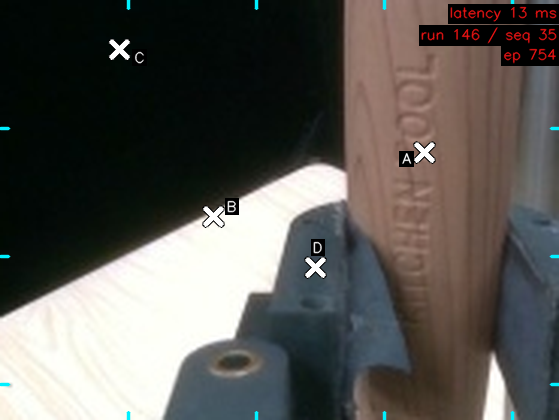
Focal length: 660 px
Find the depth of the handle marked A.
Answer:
From where the picture was taken, the handle marked A is about 8.4 cm away.
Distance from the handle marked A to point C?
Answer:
In the real scene, point C and the handle marked A are separated by 113.5 cm, point to point.
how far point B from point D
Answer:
As the crow flies, point B to point D is 61.5 cm.
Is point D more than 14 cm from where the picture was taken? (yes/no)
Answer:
No.
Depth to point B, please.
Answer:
The z-distance from the camera to point B is 69.5 cm.
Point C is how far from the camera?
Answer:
Point C appears at a camera distance of 115.0 cm.
